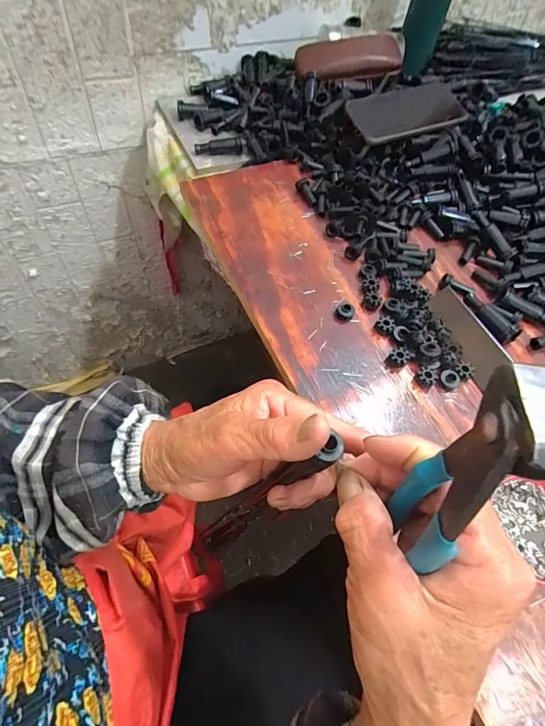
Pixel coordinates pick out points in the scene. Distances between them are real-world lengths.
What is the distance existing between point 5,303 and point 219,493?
810 millimetres

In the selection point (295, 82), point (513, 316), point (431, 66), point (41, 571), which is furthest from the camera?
point (431, 66)

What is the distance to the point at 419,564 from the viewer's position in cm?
16.2

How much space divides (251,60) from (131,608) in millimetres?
764

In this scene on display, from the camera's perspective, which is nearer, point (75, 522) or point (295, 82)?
point (75, 522)

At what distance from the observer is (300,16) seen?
2.047ft

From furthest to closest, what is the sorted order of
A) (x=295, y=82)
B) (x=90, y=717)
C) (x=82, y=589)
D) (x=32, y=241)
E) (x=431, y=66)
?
(x=32, y=241)
(x=431, y=66)
(x=295, y=82)
(x=82, y=589)
(x=90, y=717)

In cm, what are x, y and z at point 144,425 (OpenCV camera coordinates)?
(-8.3, 4.1, 25.5)

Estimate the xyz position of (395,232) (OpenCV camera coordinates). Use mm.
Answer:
(151, -160, 478)

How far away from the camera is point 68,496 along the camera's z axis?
0.243 meters

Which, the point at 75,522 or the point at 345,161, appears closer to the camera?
the point at 75,522

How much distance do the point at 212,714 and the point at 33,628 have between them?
0.247m

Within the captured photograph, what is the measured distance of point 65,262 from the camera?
0.817m

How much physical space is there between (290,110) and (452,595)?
61.4cm

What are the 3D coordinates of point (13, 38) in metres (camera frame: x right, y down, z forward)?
(-0.335, -0.421, 0.506)

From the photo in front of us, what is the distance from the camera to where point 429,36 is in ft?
2.027

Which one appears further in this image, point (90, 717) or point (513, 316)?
point (513, 316)

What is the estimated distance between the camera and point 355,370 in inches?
15.04

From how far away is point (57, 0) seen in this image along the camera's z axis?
0.496 meters

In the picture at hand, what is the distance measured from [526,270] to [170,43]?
597 mm

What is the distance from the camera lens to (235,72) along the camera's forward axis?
63.3cm

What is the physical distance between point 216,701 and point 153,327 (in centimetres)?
91.7

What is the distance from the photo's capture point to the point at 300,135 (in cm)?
55.1
